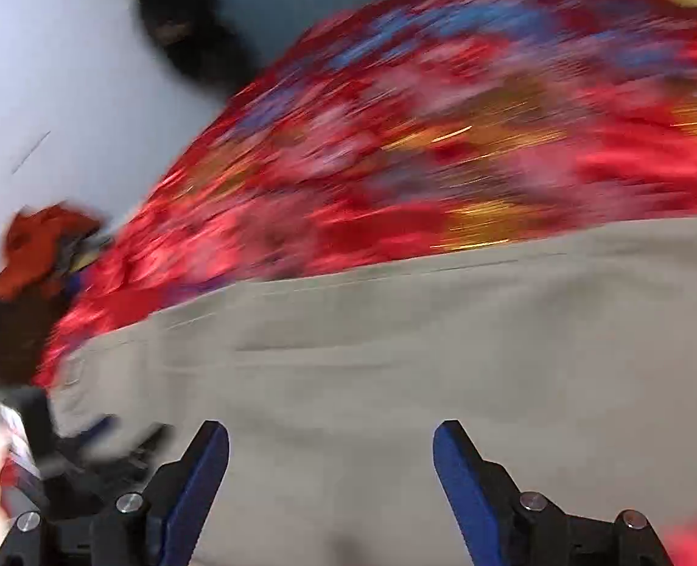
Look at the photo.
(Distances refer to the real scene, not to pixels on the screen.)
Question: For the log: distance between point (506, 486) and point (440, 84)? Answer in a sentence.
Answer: My estimate is 19 in.

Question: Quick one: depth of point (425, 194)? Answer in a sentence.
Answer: I'd say 12 in.

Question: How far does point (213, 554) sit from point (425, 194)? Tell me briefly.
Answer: 12 in or so.

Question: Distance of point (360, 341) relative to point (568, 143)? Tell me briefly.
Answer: About 10 in.

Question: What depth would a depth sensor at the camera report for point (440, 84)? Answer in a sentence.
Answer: Point (440, 84) sits about 17 in away.

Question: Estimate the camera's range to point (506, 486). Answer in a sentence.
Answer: It's 3 in away.

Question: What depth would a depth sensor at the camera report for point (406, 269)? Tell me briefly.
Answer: 10 in or so.

